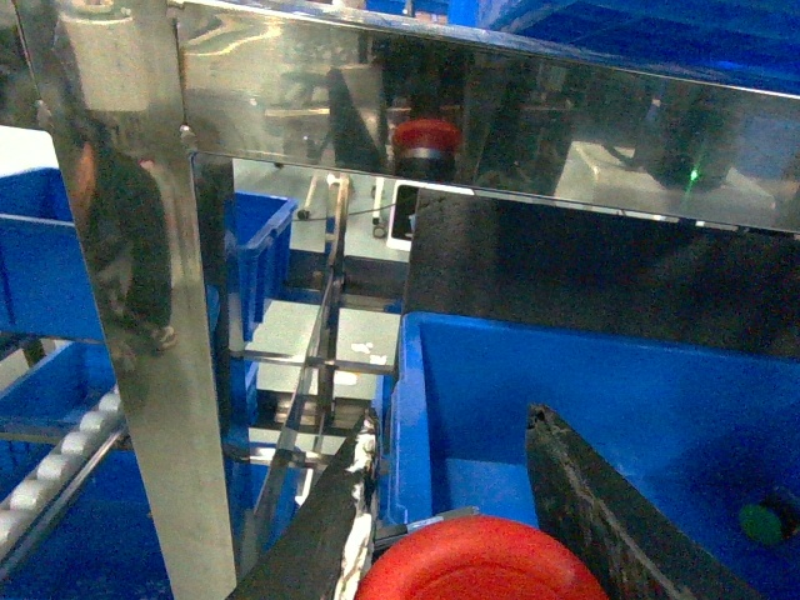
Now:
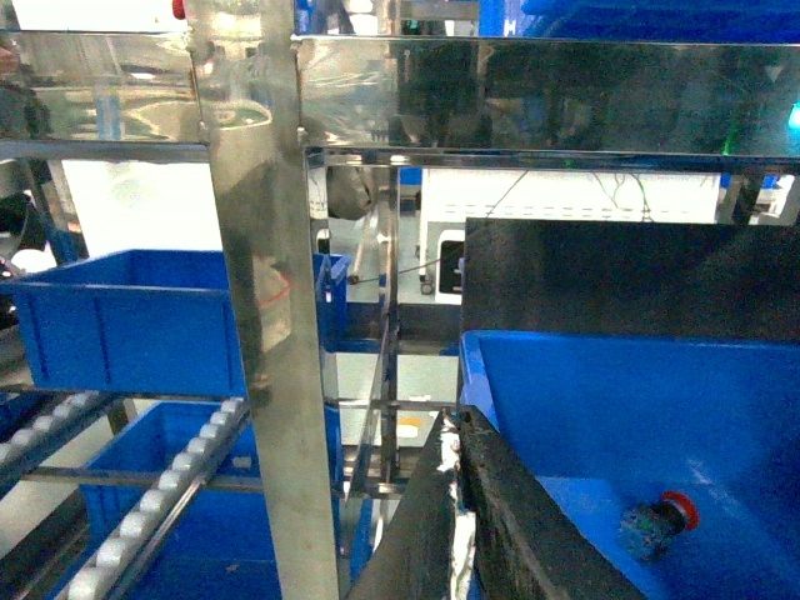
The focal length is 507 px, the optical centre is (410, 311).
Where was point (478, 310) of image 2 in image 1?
[422, 290]
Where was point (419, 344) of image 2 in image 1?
[364, 298]
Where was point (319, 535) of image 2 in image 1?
[216, 560]
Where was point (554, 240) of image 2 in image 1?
[510, 225]
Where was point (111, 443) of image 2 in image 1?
[22, 379]
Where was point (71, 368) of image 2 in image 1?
out of view
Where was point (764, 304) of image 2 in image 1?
[708, 310]
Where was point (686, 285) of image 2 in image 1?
[637, 285]
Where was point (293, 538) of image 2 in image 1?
[186, 561]
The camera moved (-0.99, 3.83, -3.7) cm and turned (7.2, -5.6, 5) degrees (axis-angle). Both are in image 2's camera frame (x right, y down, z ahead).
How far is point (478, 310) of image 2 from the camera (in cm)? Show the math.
Same point in image 1: (422, 290)
Lens distortion: small
With the camera's turn undone = (422, 290) rotated by (-7.2, 5.6, -5) degrees = (473, 351)
Disparity in y = 351 - 310 = 41 px
Pixels from centre = 351 - 311 = 40 px
Depth = (focal length * move down - pixels from centre * move ahead) / disparity = (507 * 3.83 - 40 * (-3.7)) / 41 = (1941.81 - (-148)) / 41 = 2089.81 / 41 = 51.0 cm
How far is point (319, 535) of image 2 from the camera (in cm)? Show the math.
Same point in image 1: (216, 560)
Lens distortion: small
With the camera's turn undone = (216, 560) rotated by (-7.2, 5.6, -5) degrees = (285, 650)
Disparity in y = 650 - 535 = 115 px
Pixels from centre = 650 - 311 = 339 px
Depth = (focal length * move down - pixels from centre * move ahead) / disparity = (507 * 3.83 - 339 * (-3.7)) / 115 = (1941.81 - (-1254.3)) / 115 = 3196.11 / 115 = 27.8 cm
